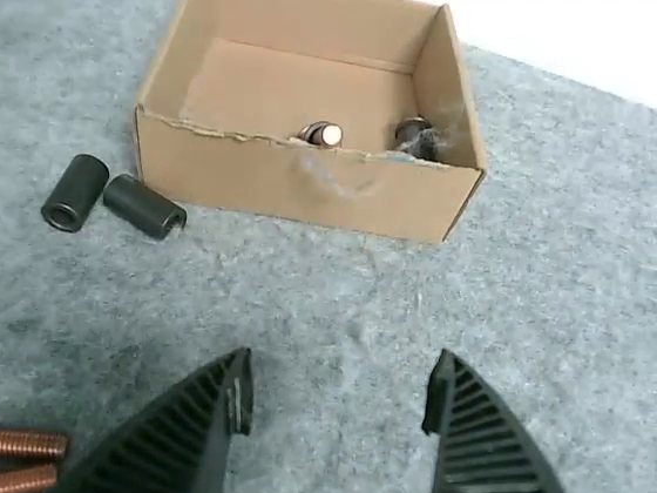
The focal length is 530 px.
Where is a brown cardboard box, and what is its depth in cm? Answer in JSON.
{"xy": [259, 60], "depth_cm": 33.9}
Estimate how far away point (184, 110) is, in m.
0.292
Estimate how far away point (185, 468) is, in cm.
8.6
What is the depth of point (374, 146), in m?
0.303
